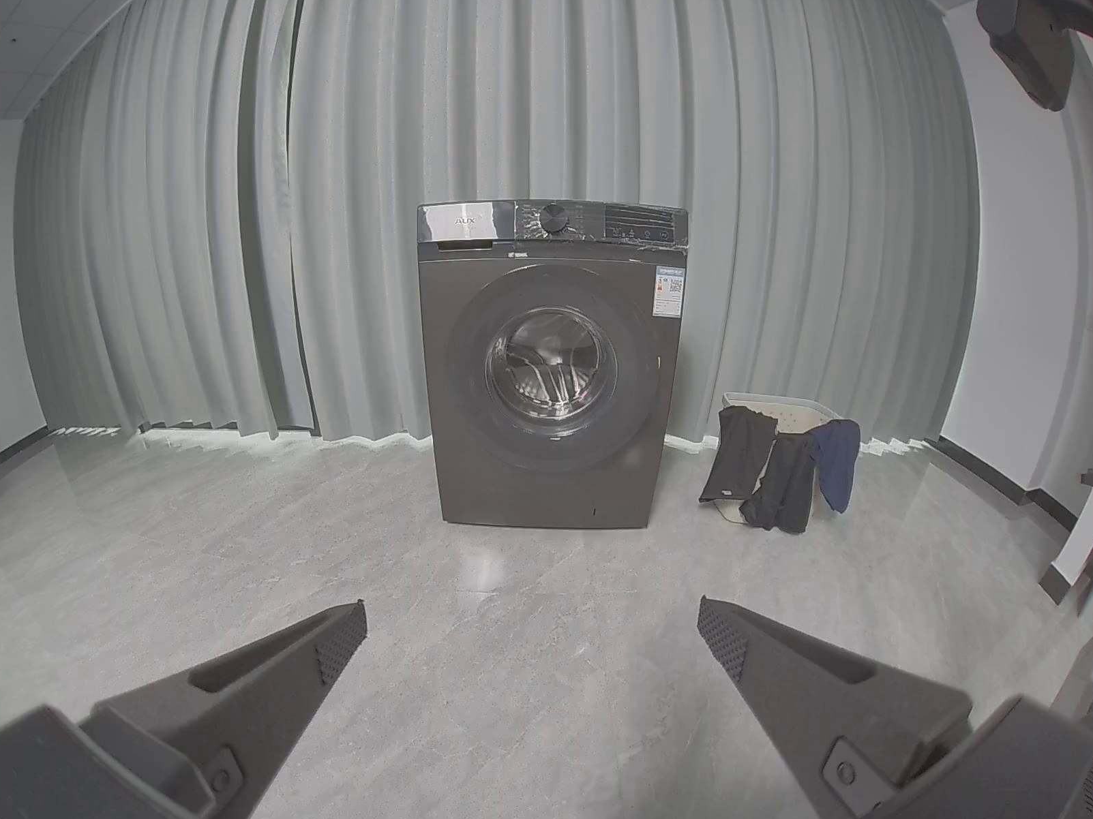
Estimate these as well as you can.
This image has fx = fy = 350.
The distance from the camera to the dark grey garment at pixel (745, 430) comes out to 86.6cm.
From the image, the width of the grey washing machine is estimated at 58.8cm.
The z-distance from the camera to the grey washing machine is 74.7cm.
